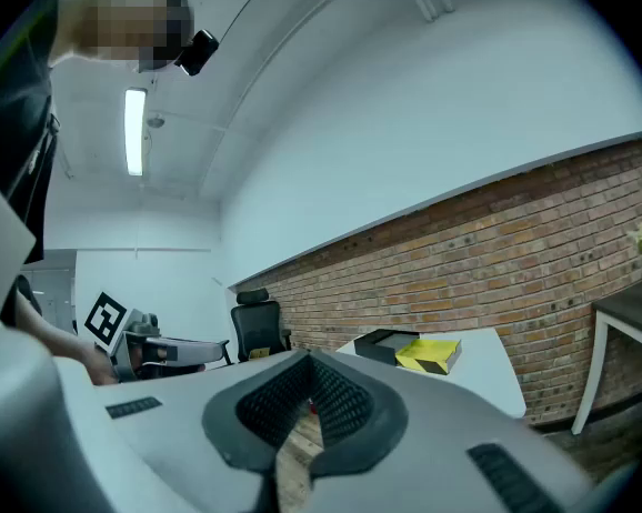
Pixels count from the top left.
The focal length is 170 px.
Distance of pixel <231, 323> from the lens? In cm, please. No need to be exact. 249 cm
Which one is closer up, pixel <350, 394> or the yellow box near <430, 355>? pixel <350, 394>
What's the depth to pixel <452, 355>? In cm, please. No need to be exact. 44 cm
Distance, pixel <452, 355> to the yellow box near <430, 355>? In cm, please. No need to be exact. 14 cm
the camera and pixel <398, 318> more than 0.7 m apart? yes
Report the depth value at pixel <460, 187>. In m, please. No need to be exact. 0.60 m
